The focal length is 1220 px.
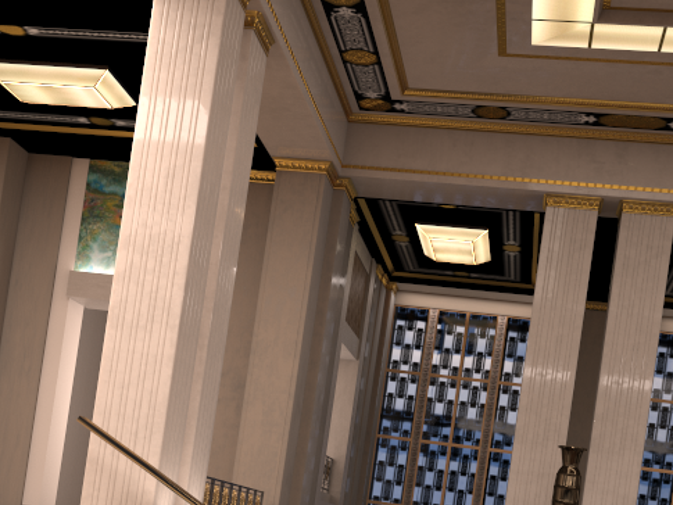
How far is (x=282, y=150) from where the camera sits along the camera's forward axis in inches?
679

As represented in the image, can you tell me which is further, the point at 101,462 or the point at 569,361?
the point at 569,361

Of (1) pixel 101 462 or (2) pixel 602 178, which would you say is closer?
(1) pixel 101 462

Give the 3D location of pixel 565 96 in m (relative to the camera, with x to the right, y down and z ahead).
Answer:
(2.94, -1.95, 16.77)

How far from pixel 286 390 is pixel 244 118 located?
5023 mm

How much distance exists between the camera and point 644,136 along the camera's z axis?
687 inches

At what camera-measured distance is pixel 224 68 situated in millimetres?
12037

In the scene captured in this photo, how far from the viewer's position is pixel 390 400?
80.9 feet

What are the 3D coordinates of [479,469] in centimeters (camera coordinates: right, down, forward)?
(284, 424, 2404)

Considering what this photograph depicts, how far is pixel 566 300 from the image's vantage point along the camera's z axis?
56.6 feet

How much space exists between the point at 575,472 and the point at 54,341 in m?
7.93

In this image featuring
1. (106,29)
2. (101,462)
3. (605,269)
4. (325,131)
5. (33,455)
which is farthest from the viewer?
(605,269)

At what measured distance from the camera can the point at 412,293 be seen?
25080 millimetres

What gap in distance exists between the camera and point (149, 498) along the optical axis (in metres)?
10.9

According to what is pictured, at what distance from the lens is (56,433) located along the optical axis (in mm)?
18195

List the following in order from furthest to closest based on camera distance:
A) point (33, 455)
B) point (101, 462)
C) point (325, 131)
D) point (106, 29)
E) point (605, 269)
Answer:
1. point (605, 269)
2. point (33, 455)
3. point (325, 131)
4. point (106, 29)
5. point (101, 462)

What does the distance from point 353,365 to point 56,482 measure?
247 inches

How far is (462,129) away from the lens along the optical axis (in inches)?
704

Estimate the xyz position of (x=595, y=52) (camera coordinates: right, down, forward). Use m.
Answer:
(3.02, -2.28, 15.32)

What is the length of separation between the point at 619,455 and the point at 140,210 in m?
8.20

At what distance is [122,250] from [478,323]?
1421cm

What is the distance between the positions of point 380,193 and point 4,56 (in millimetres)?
5842

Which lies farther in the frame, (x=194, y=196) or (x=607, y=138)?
(x=607, y=138)
